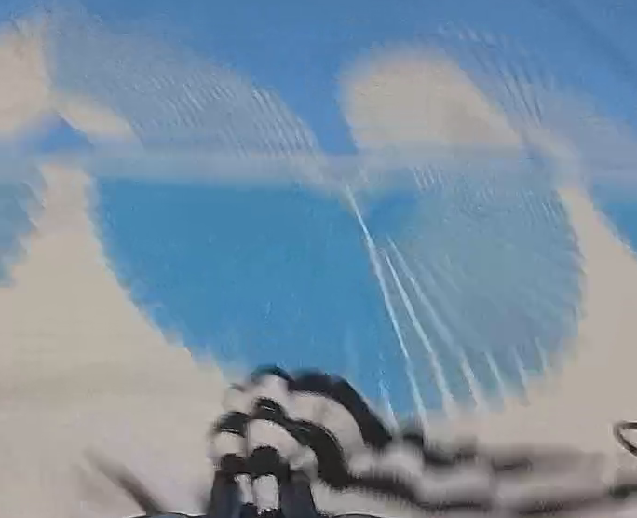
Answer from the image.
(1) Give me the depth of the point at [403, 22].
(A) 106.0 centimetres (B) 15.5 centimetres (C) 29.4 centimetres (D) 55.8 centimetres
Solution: D
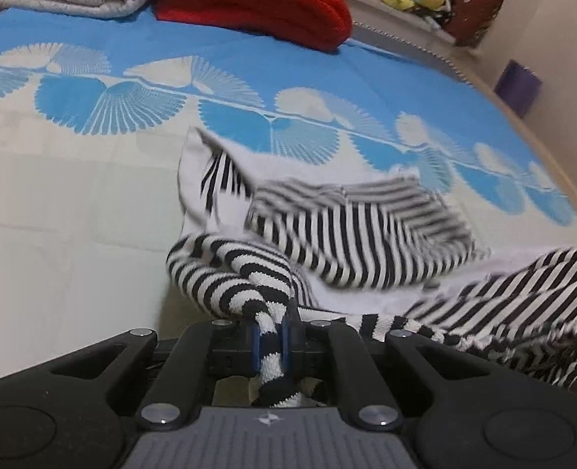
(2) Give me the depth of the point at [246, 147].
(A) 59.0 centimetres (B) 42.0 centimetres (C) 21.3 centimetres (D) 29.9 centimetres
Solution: A
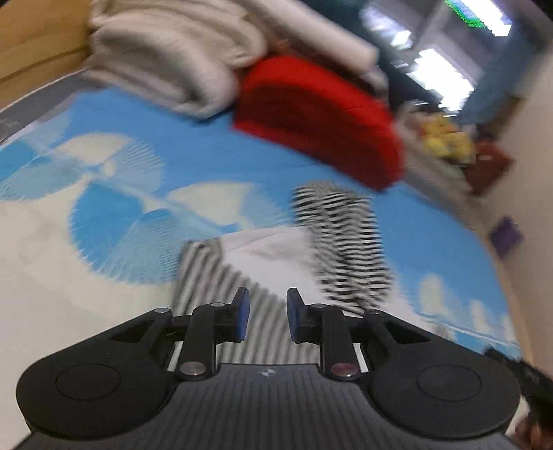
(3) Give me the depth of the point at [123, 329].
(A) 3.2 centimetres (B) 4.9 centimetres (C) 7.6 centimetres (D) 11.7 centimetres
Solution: C
